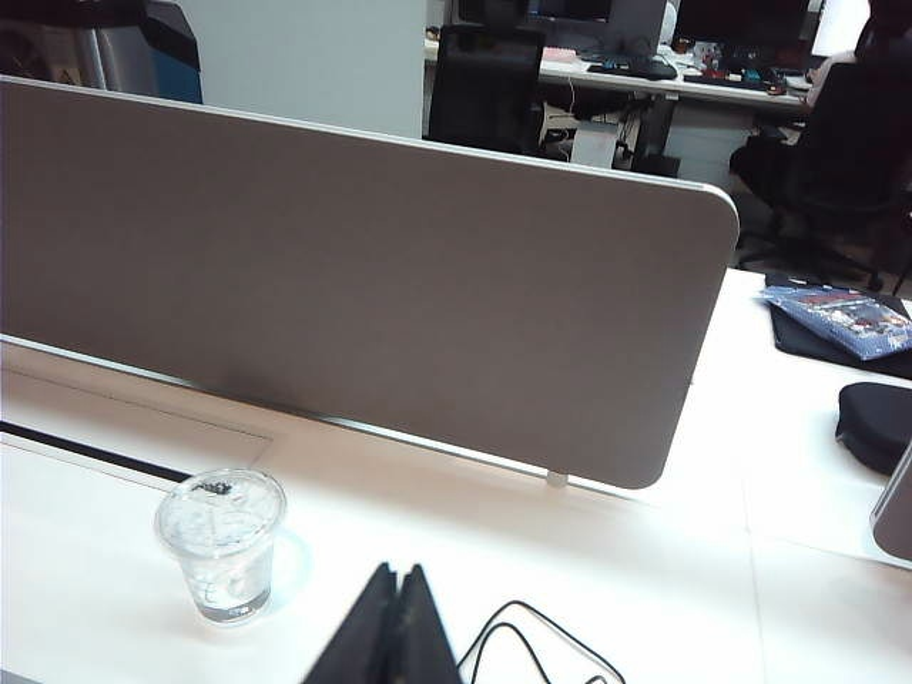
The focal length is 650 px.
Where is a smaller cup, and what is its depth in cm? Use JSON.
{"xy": [223, 542], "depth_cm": 48.4}
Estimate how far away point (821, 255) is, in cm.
302.2
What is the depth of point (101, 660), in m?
0.506
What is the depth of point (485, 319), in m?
0.626
